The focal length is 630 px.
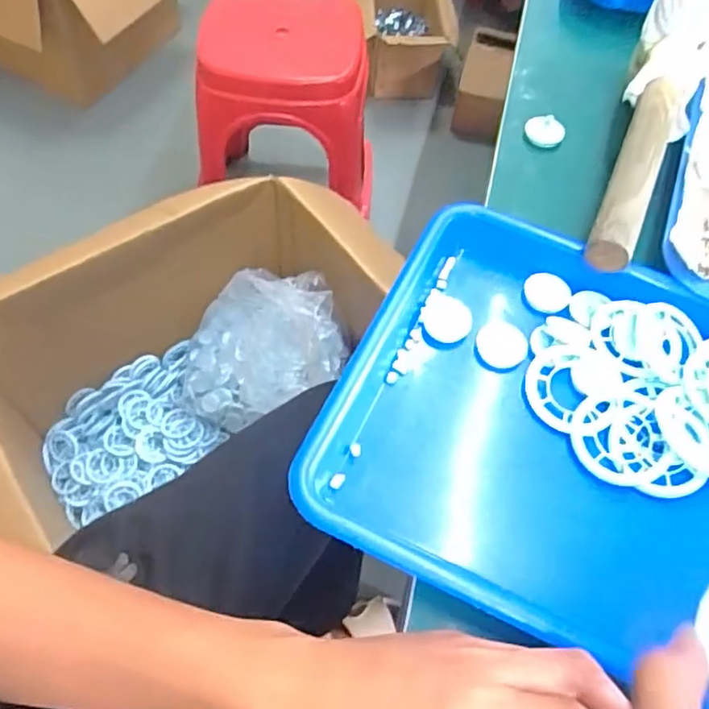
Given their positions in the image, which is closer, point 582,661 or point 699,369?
point 582,661

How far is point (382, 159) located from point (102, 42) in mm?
719

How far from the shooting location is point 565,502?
36.8 cm

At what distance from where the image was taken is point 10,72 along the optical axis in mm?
1654

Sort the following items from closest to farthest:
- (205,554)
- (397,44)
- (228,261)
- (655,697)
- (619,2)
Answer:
(655,697)
(205,554)
(619,2)
(228,261)
(397,44)

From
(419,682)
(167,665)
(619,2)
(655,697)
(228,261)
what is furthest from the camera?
(228,261)

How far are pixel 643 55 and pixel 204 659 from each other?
532 millimetres

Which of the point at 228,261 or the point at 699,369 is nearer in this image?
the point at 699,369

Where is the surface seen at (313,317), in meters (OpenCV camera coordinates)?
(-0.051, -0.046, 0.770)

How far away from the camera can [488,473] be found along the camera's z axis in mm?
384

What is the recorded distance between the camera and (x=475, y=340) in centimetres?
41.1

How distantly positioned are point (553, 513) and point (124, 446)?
32.49 inches

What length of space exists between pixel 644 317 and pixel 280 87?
758 mm

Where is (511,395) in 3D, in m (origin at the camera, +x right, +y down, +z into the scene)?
(0.098, 0.026, 0.395)

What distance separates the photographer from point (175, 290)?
103.5cm

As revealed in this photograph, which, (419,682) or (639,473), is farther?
(639,473)

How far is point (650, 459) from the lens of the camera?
36.5cm

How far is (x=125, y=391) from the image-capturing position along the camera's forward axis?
1068mm

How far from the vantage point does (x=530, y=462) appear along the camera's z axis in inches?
14.93

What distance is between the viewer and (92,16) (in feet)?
4.56

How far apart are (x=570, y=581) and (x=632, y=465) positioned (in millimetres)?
76

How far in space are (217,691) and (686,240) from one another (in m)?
0.41

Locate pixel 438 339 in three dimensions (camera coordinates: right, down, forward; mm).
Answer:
(55, -10, 412)
